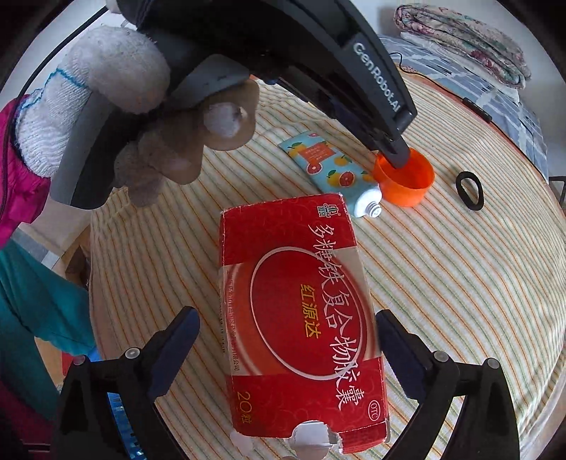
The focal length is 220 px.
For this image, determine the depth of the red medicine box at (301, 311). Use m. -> Roughly 0.101 m
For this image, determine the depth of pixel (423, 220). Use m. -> Roughly 0.135 m
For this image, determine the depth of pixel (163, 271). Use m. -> Roughly 0.146 m
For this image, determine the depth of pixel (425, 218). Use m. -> Roughly 0.135 m
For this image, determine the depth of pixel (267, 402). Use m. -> Roughly 0.083 m
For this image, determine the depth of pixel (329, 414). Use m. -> Roughly 0.077 m
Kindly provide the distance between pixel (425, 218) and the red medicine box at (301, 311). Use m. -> Roughly 0.114 m
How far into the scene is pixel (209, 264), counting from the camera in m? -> Roughly 0.141 m
